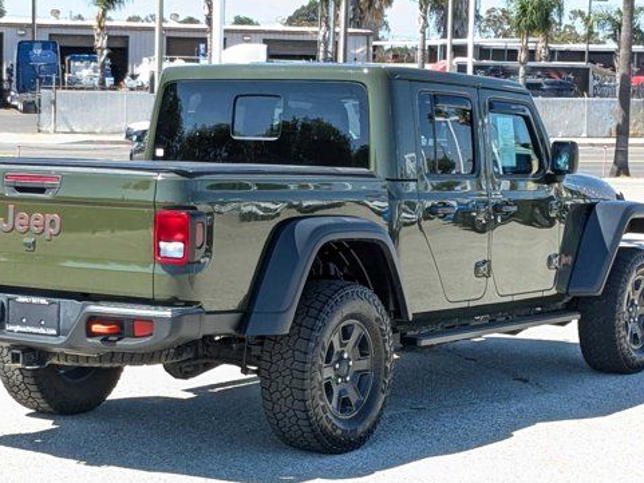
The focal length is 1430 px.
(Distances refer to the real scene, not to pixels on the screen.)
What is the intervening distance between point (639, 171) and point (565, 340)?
29739mm

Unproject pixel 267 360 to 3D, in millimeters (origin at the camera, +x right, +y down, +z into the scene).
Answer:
(-266, 578, 6949)

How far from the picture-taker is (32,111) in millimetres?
64199

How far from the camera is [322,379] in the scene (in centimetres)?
700

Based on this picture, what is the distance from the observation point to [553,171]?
30.0ft

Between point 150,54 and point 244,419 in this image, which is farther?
point 150,54

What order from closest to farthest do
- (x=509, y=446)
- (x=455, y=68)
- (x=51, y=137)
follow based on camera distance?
(x=509, y=446), (x=51, y=137), (x=455, y=68)

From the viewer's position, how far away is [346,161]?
25.7 ft

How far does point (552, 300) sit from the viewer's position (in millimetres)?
9377

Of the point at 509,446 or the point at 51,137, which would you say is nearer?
the point at 509,446

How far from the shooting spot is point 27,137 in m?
50.2

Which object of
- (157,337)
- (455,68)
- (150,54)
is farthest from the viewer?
(150,54)

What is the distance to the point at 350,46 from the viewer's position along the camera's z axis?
71.2m

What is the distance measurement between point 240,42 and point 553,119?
888 inches

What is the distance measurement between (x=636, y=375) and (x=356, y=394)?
3024mm

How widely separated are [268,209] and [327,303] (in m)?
0.61

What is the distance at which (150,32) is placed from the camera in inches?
3046

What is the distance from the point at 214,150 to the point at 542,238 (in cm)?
223

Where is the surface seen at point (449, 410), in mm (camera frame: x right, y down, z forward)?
(740, 983, 8371)

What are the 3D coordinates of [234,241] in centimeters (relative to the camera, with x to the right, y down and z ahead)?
(-40, 0, 654)

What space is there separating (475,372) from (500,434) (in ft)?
6.52

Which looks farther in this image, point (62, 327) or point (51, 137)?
point (51, 137)

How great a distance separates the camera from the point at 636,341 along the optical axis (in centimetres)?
978
